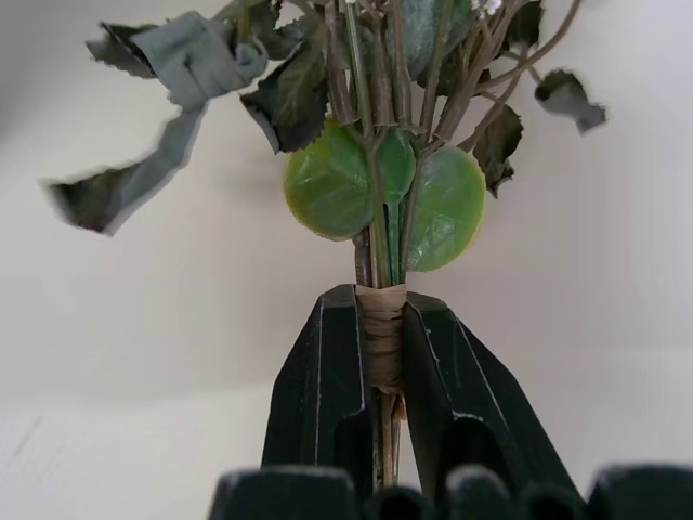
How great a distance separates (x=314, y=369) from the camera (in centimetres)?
6.8

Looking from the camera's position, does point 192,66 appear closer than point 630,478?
No

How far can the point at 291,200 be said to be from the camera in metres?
0.096

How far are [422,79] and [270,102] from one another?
0.108ft

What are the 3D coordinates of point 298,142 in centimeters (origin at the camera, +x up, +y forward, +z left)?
(2.3, 8.5, 0.8)

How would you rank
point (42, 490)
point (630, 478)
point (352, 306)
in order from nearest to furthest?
point (630, 478)
point (352, 306)
point (42, 490)

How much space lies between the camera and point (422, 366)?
73mm

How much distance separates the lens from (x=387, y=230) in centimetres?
9.3

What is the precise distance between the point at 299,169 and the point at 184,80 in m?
0.028

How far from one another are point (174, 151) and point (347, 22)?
4.2cm

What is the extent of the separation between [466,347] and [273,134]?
5.3 centimetres

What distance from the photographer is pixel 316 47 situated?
0.277 feet

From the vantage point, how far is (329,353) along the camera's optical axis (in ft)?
0.231

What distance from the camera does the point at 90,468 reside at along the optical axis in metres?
0.126

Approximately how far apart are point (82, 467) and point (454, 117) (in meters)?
0.142

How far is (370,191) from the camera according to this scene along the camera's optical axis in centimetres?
9.1

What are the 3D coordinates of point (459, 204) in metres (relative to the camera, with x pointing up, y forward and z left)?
(0.012, 0.097, -0.027)

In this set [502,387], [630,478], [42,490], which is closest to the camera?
[630,478]

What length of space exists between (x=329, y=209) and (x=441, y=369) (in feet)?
0.138

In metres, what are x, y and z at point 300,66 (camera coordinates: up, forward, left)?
(0.037, 0.083, 0.008)

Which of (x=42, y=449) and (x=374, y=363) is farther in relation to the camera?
(x=42, y=449)

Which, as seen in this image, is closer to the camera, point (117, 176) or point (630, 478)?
point (630, 478)

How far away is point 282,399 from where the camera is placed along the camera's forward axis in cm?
6.5
